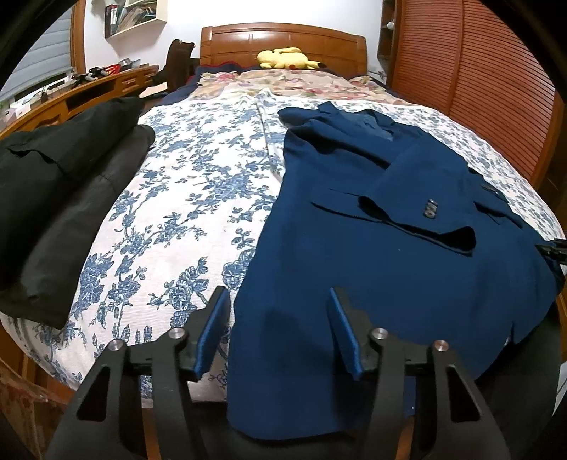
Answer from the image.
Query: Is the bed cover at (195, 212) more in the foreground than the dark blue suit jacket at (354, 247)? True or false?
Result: false
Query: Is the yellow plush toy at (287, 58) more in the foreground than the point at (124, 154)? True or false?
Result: false
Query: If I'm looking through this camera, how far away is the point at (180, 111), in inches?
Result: Around 20.0 in.
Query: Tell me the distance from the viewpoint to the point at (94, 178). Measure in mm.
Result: 173 mm from the camera.
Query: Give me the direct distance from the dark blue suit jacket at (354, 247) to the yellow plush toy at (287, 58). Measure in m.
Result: Roughly 1.609 m in a straight line.
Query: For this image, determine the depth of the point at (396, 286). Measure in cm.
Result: Close to 12.8 cm.
